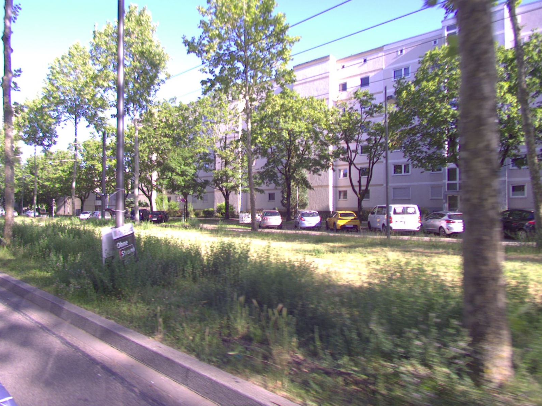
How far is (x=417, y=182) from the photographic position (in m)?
39.4

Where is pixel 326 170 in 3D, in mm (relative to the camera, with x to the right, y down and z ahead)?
(5751, -3270, 35654)

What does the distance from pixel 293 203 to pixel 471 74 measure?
39412 millimetres

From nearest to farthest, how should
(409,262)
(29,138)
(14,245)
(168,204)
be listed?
(409,262) < (14,245) < (29,138) < (168,204)

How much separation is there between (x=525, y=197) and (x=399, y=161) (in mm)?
12018

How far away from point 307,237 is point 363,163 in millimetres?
30267

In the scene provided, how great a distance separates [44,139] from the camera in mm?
41313

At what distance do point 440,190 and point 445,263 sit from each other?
3328 cm

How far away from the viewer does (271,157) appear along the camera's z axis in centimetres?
3830

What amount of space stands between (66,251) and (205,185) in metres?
28.8

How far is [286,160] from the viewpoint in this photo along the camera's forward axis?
40138 millimetres

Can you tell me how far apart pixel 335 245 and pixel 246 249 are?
342cm

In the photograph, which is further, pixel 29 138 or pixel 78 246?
pixel 29 138

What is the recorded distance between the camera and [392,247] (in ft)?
36.8

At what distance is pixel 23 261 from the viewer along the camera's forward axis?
7538mm

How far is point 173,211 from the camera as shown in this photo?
2157 inches

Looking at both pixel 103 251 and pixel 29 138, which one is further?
pixel 29 138

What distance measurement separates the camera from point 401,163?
40499 mm

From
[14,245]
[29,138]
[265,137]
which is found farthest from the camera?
[29,138]

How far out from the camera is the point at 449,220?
19.8 metres

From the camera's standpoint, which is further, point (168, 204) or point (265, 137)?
point (168, 204)

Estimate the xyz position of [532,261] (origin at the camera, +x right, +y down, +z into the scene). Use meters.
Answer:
(6.28, 1.36, 8.64)

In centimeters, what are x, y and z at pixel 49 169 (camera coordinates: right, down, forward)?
(-5129, -748, 7473)
